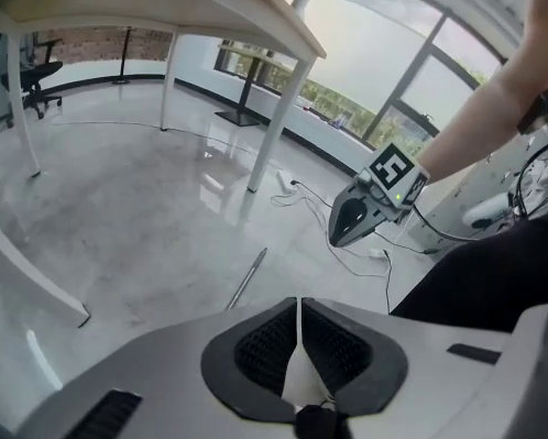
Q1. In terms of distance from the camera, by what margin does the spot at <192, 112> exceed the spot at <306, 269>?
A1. ~30.2 inches

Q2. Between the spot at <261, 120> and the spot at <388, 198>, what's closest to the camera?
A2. the spot at <388, 198>

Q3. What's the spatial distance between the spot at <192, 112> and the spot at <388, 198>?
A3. ~75.5 inches

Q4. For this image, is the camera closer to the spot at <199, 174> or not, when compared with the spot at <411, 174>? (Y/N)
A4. N

